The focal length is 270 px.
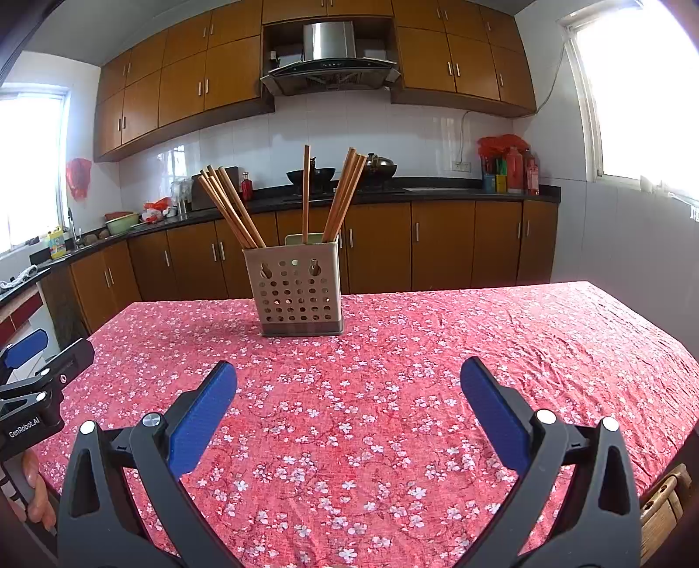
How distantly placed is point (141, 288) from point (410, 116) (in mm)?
2349

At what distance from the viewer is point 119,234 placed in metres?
1.423

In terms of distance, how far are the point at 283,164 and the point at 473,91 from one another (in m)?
1.472

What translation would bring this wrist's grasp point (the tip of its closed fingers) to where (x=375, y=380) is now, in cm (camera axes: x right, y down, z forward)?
(2.9, 7.6, 17.0)

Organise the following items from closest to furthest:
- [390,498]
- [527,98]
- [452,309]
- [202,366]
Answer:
[390,498]
[202,366]
[452,309]
[527,98]

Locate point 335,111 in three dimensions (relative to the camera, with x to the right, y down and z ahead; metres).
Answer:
(-0.097, -1.275, 1.701)

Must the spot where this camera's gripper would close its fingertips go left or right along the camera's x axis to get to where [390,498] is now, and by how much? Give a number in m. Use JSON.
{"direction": "right", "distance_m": 0.031}

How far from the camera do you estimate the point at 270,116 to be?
168.6cm

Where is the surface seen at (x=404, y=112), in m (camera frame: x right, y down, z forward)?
(0.423, -1.299, 1.720)

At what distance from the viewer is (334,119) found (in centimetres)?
172.3

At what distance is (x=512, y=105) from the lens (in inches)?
54.07

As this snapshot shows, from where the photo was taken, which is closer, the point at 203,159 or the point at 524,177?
the point at 524,177

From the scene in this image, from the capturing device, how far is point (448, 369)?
303 millimetres

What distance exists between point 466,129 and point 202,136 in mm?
2121

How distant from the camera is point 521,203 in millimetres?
1437

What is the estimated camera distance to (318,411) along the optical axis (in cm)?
25.8

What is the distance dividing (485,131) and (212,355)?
2.379 m

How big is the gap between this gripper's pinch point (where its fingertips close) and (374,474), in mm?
136

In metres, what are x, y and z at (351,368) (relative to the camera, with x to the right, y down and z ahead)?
(0.004, 0.105, 0.325)

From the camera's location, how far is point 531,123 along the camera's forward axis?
149.8 cm

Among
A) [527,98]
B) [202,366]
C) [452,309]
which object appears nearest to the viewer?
[202,366]

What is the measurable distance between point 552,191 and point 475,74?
1000 mm

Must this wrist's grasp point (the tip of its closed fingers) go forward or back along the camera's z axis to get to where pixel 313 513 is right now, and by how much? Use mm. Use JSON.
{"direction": "forward", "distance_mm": 21}

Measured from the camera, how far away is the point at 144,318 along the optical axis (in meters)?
0.465

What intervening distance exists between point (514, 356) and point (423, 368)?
13.4cm

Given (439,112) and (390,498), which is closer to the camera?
(390,498)

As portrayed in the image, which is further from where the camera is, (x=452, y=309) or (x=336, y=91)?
(x=336, y=91)
